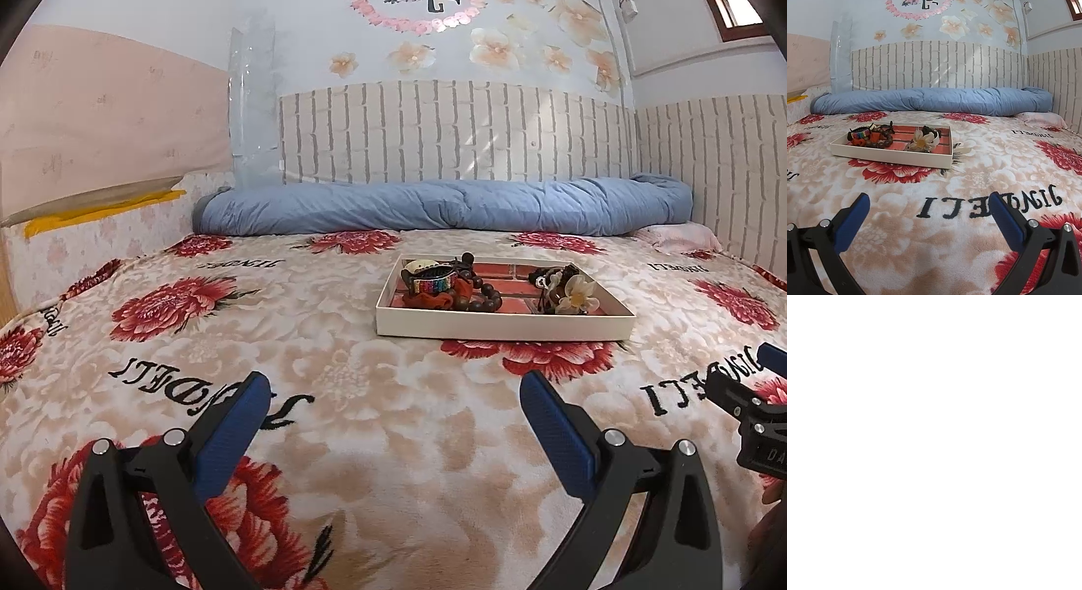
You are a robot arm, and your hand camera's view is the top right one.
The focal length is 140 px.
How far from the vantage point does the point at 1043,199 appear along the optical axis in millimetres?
202

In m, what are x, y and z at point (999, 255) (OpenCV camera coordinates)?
(0.079, 0.127, 0.122)

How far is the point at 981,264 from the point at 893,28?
163.9 centimetres

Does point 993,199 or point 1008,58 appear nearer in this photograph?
point 993,199

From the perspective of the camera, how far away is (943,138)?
0.486 meters

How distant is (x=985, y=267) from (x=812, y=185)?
1.097 feet

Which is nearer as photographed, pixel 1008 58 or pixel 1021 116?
pixel 1021 116

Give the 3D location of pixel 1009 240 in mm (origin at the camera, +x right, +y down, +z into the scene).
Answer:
(47, 57, 67)

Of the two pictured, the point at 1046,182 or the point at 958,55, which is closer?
the point at 1046,182

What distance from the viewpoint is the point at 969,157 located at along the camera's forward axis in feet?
1.214

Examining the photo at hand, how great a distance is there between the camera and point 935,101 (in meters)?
0.897

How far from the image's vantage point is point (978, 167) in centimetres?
32.2

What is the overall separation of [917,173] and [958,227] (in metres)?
0.151

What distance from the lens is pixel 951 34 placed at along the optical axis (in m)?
1.045

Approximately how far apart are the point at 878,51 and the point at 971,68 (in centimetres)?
91.6

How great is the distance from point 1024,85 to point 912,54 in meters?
1.170

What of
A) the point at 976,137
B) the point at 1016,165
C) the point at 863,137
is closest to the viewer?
the point at 1016,165

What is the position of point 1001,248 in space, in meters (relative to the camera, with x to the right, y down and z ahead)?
(0.084, 0.123, 0.132)

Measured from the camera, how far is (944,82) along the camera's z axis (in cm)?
124.6

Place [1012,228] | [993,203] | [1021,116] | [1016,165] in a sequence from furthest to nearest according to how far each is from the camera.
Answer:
[1021,116] > [1016,165] > [993,203] > [1012,228]

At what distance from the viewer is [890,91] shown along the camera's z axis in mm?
942

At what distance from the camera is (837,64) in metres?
1.110

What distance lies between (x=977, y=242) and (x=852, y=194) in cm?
21.6
